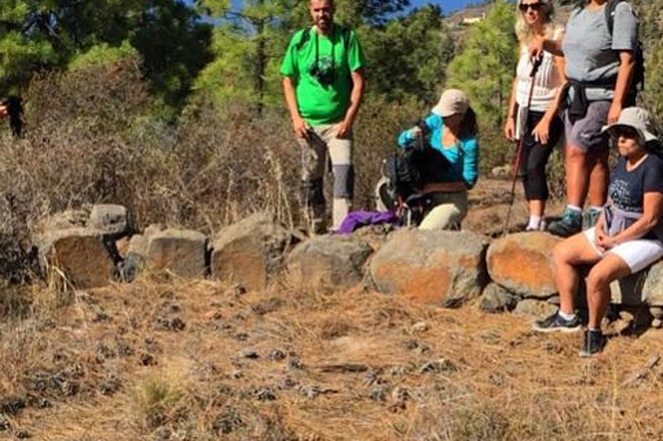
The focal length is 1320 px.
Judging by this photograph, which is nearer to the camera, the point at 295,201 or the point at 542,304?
the point at 542,304

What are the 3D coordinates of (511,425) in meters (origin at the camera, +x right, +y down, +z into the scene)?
(0.71, 0.82, 5.24)

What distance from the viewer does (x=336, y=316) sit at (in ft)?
23.1

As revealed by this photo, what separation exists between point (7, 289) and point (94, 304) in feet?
1.67

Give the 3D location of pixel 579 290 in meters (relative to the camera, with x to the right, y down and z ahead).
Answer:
(1.26, 0.35, 6.67)

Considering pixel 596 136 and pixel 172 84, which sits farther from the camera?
pixel 172 84

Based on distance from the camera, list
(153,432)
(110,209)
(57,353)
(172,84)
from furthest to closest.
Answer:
1. (172,84)
2. (110,209)
3. (57,353)
4. (153,432)

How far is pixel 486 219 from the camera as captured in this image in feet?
28.0

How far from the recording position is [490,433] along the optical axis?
5173 millimetres

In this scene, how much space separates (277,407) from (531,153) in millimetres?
2205

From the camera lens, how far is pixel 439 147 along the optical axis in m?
7.59

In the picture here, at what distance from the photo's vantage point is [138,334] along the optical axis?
689 centimetres

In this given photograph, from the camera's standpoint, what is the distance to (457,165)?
25.0ft

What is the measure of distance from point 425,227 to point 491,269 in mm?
610

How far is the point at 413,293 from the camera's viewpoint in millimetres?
7233

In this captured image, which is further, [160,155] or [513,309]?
[160,155]

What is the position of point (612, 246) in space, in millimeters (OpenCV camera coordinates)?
(1355, 126, 6360)

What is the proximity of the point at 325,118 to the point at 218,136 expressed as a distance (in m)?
1.95

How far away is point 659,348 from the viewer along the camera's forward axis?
6338 mm

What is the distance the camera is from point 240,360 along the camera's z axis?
648 centimetres

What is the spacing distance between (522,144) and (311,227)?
1478 mm

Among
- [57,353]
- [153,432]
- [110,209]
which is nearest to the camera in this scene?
[153,432]

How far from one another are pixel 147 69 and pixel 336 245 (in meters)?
14.2
